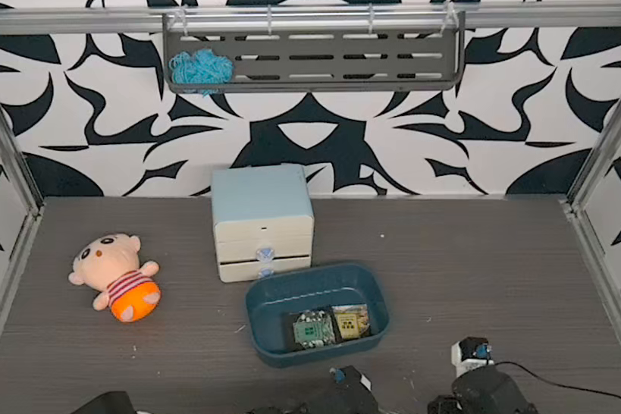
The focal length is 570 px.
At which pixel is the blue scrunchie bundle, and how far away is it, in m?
(205, 65), 0.925 m
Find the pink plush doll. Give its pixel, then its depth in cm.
(112, 265), 102.0 cm
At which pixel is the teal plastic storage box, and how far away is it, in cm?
(328, 308), 104.2 cm
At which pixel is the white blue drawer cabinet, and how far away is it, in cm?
(264, 215), 98.6 cm
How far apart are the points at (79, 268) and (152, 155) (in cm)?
29.3
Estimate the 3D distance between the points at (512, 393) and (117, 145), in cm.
87.6
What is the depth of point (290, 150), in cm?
117.1
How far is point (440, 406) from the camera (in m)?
0.74
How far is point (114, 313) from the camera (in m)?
1.00
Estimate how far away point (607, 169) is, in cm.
116.6
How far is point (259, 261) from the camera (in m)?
1.04
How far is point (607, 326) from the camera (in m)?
1.04
